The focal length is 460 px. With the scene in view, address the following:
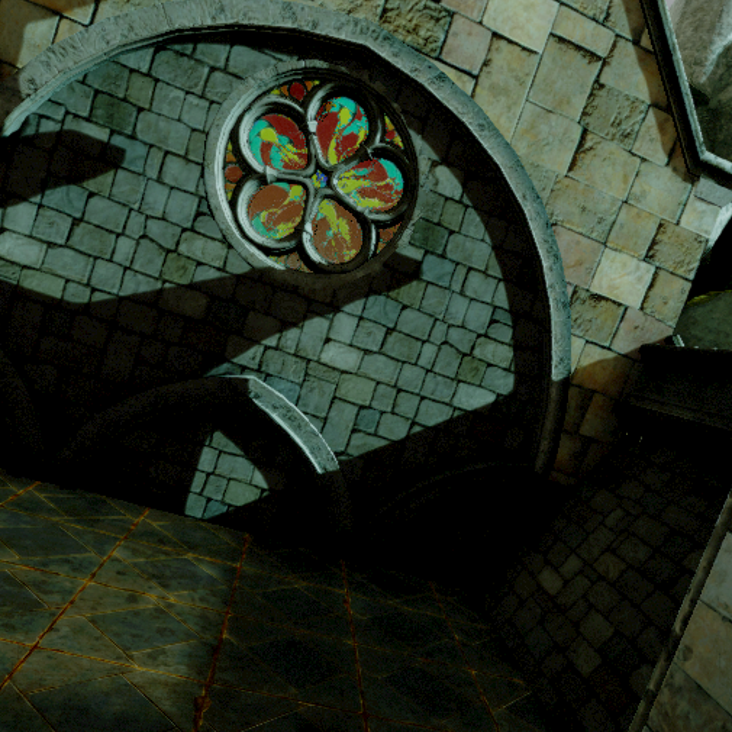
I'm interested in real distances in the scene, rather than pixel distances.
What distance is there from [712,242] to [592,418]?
8.26 meters

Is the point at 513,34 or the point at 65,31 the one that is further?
the point at 513,34

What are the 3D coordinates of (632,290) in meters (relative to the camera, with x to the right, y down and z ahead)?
(4.01, -1.12, 7.02)

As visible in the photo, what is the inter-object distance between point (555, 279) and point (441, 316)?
1773 mm

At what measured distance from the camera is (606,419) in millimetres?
7191

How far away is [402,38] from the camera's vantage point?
625 cm

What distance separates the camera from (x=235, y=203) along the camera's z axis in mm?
6306

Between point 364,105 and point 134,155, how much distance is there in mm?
3113

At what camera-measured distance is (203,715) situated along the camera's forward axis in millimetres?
3558

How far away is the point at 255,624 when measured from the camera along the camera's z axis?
4.78 metres

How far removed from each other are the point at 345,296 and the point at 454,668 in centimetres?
480

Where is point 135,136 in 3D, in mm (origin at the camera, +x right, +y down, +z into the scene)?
(-2951, -2922, 6026)

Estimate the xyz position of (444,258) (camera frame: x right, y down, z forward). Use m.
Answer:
(1.12, -1.52, 6.69)

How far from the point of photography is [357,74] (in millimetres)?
6295

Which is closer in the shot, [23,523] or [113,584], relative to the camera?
[113,584]

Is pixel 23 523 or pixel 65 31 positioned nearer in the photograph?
pixel 23 523

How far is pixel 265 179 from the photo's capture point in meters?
6.32

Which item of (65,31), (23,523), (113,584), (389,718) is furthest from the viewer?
(65,31)

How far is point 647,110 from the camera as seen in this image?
22.2 feet

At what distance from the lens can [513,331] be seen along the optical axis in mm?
6937

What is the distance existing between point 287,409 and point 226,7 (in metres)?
5.15

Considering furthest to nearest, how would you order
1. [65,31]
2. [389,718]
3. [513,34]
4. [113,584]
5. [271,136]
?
[271,136], [513,34], [65,31], [113,584], [389,718]

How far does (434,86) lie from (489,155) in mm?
1170
